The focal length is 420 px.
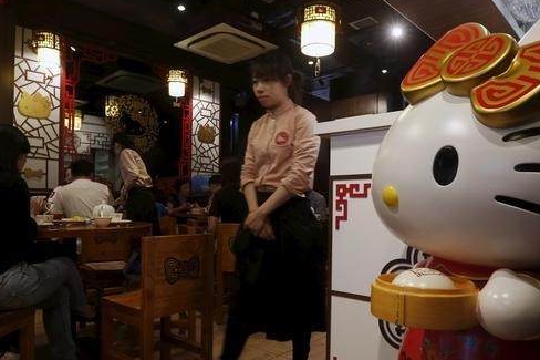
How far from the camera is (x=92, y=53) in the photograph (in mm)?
5523

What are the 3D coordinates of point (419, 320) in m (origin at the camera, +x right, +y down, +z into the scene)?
(0.23, 0.21, 0.62)

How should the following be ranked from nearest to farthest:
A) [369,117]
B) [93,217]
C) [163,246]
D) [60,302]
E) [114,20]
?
[369,117], [163,246], [60,302], [93,217], [114,20]

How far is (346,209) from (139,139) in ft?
19.9

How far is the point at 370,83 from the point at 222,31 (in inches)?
133

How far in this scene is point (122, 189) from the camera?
13.0 feet

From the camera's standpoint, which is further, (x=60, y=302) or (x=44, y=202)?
(x=44, y=202)

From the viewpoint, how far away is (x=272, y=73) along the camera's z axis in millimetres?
1817

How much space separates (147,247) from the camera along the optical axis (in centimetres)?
172

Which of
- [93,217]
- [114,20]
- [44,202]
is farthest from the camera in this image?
[114,20]

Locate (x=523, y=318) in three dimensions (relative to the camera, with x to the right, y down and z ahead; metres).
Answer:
(0.36, 0.20, 0.58)

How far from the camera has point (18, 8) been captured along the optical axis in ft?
15.6

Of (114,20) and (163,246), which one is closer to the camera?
(163,246)

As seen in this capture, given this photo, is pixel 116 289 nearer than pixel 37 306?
No

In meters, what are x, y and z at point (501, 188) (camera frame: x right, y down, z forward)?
(0.35, 0.01, 0.64)

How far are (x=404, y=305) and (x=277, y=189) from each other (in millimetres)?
1104

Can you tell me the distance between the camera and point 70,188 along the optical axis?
10.2ft

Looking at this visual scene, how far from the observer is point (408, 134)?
0.76 m

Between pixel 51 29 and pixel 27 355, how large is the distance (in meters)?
4.36

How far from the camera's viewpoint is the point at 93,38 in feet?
17.8

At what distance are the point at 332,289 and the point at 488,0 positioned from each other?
2.08 metres

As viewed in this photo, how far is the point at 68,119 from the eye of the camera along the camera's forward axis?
17.2 feet

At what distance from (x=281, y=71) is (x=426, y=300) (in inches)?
54.5
